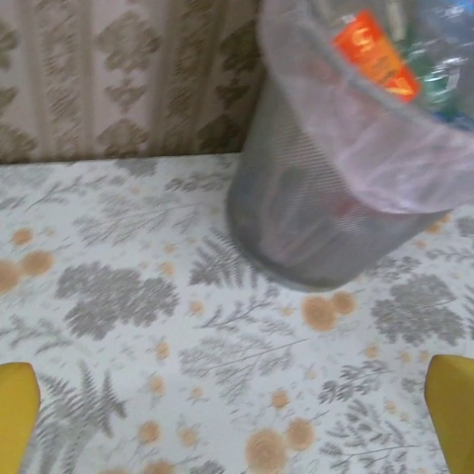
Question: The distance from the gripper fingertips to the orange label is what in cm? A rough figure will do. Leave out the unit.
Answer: 27

